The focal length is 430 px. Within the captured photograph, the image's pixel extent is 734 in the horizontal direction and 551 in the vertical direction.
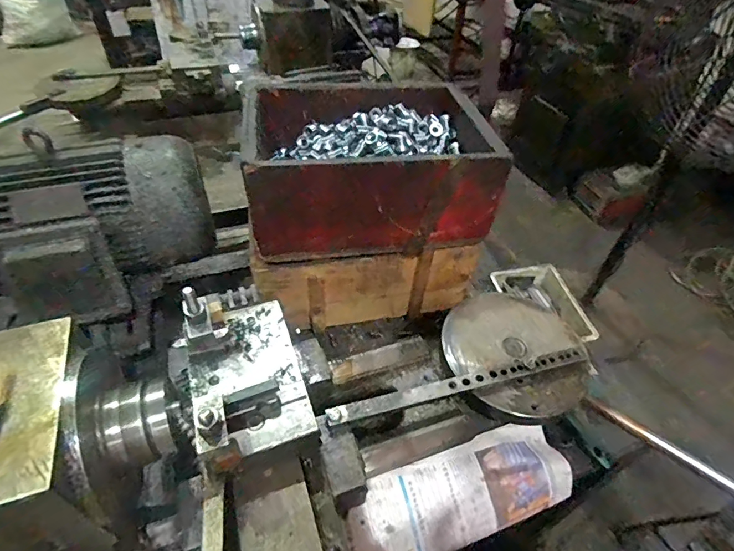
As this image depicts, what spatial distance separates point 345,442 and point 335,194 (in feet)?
0.99

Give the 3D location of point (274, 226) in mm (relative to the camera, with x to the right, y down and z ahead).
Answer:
(-123, -65, 576)

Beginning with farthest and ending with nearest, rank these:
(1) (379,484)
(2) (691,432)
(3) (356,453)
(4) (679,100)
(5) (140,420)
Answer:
(4) (679,100)
(2) (691,432)
(1) (379,484)
(3) (356,453)
(5) (140,420)

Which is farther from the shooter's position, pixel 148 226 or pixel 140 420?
pixel 148 226

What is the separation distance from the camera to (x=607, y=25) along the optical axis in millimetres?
1807

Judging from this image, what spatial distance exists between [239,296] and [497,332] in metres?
0.35

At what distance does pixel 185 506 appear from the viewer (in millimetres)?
430

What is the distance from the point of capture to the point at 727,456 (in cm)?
140.4

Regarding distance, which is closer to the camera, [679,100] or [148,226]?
[148,226]

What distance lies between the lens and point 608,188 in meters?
2.33

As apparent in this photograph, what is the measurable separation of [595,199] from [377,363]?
228.1 centimetres

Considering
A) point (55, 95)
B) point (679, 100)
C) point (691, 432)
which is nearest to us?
point (55, 95)

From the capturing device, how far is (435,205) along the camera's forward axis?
60.8 cm

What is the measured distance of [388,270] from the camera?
2.237ft

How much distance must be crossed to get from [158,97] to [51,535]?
1.00 meters

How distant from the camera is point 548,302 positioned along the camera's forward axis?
32.25 inches

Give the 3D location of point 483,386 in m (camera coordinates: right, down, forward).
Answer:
(0.139, 0.132, 0.515)

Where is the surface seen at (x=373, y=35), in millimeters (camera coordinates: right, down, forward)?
(20, -703, 1270)

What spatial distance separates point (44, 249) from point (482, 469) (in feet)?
1.99

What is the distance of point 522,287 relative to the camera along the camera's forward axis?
0.82m

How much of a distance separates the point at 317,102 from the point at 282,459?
528 mm

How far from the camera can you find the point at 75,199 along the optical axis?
555 mm

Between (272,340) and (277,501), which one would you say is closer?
(277,501)
